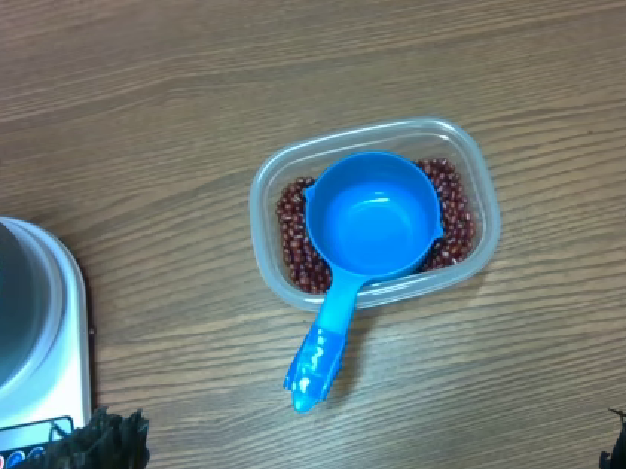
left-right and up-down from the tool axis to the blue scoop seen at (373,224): left 0.01 meters, then down 0.05 meters
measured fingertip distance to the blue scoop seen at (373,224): 0.28 meters
